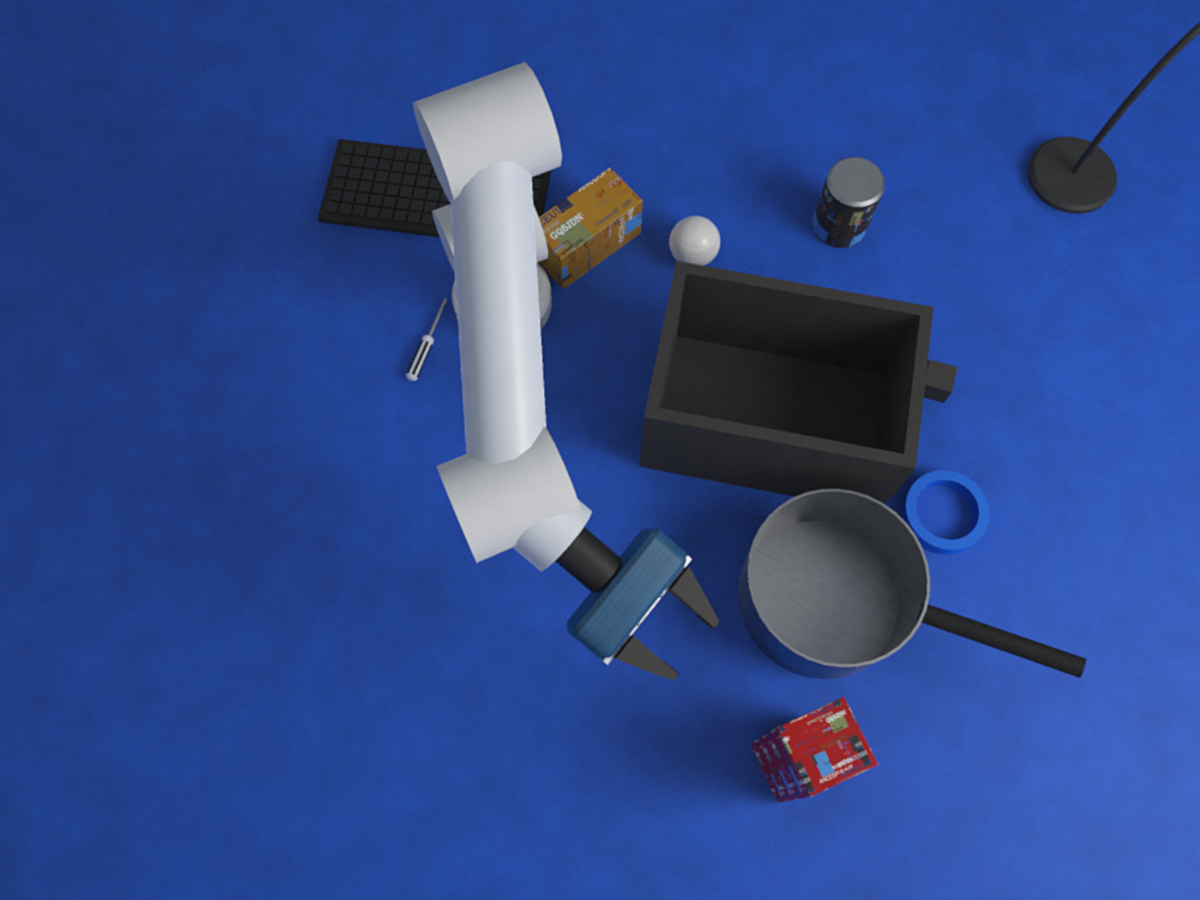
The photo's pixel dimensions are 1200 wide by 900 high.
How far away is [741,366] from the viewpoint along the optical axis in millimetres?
1382

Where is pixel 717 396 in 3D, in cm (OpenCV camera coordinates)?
(15.1, -6.9, 136.8)

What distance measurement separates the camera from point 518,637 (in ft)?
4.158

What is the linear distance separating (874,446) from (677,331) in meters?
0.290

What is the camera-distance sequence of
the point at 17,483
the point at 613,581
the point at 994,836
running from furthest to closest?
the point at 17,483, the point at 994,836, the point at 613,581

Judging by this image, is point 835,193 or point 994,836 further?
point 835,193

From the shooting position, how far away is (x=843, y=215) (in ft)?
4.486

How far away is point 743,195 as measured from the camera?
147.3 cm

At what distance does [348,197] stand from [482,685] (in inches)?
26.93

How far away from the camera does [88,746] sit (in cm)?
122.6

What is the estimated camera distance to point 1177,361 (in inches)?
54.58

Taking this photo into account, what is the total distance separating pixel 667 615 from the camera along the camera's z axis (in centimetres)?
127.6

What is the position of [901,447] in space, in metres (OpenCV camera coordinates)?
(0.335, -0.003, 1.185)

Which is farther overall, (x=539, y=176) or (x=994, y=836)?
(x=539, y=176)

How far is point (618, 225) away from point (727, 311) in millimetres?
197

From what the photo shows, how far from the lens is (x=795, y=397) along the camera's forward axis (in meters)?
1.367

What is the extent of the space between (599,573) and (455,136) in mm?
412
